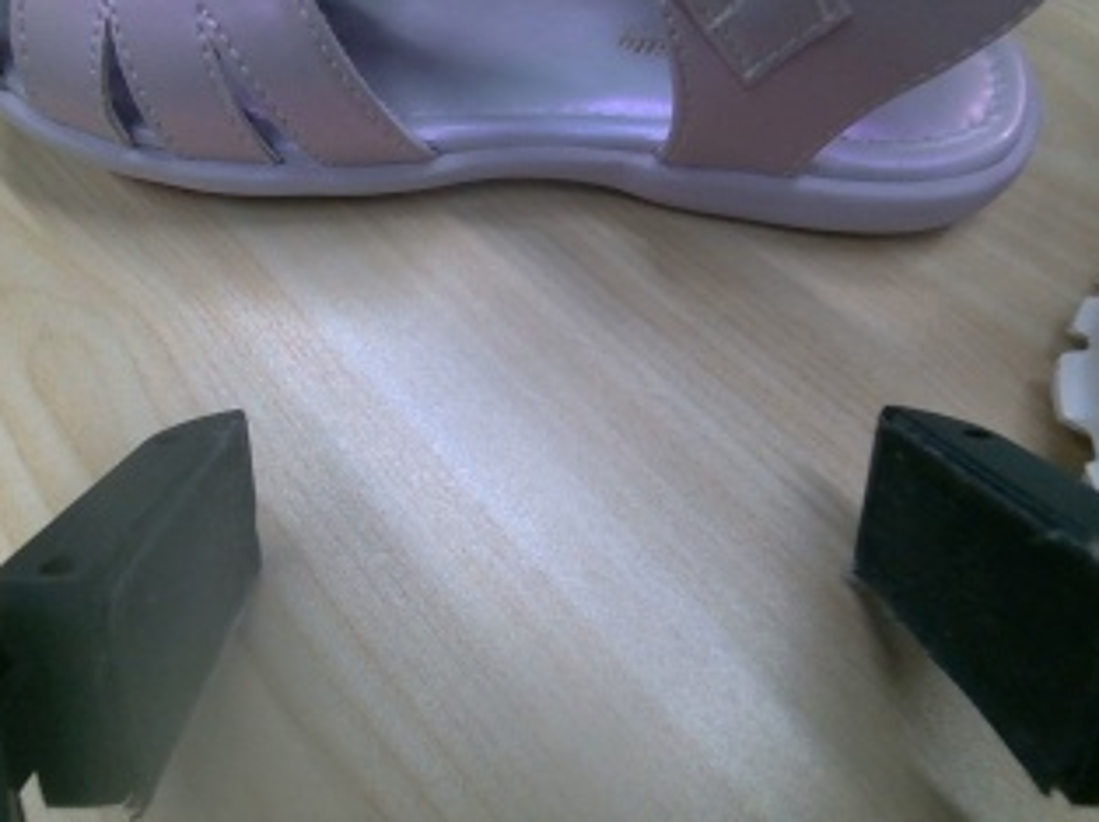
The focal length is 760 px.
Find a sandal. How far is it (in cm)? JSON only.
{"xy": [806, 106], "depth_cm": 10.4}
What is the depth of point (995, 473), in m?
0.068
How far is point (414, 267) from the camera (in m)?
0.126
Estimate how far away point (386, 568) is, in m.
0.101
